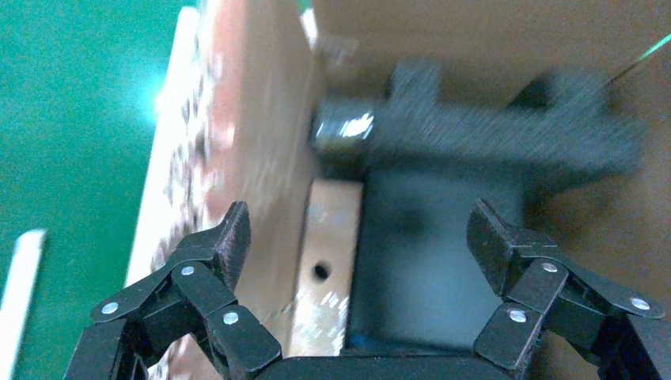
sensor-to-cardboard box located at (325, 262) distance:
32.3 cm
depth to the point at (111, 23):
36.1 cm
